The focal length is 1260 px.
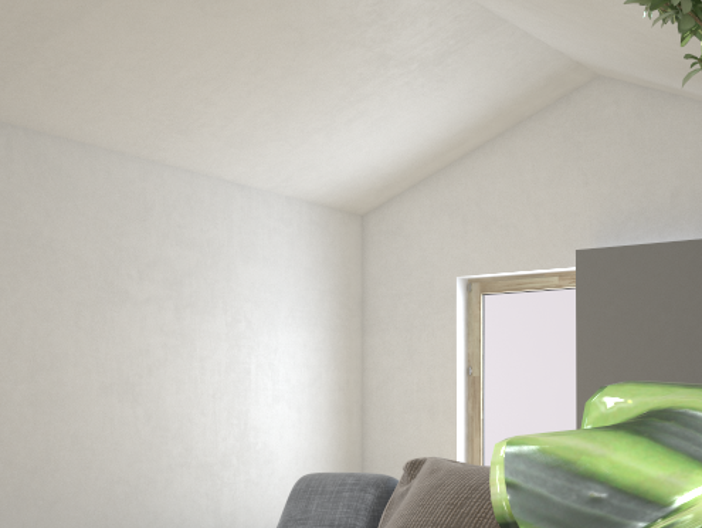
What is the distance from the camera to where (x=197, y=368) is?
9.57 meters

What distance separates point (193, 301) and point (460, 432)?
2.64m

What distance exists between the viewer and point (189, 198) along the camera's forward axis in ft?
31.7

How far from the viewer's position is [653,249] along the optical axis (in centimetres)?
946

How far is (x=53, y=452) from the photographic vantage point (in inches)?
330

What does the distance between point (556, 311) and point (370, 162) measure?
1968mm

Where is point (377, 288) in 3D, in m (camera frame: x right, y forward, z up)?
(0.24, 11.30, -0.23)

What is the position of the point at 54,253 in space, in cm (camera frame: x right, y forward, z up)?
(-195, 858, 6)

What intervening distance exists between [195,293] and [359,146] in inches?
69.8

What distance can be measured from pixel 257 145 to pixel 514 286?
2.56 meters

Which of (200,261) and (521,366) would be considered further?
(521,366)

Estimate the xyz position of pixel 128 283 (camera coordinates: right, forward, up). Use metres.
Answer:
(-1.56, 9.08, -0.15)

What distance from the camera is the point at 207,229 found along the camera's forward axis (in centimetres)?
980

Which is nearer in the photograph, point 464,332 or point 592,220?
point 592,220

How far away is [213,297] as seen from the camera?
9.78m

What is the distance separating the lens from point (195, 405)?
951cm

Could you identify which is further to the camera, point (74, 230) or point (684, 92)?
point (684, 92)

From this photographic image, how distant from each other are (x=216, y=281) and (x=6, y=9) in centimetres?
307

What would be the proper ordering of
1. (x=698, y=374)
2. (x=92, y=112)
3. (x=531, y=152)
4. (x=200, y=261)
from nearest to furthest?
1. (x=92, y=112)
2. (x=698, y=374)
3. (x=200, y=261)
4. (x=531, y=152)

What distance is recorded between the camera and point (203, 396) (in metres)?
9.59

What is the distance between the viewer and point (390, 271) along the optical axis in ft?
36.9

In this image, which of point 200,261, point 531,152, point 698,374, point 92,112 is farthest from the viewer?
point 531,152

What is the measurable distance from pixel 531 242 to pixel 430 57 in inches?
79.5
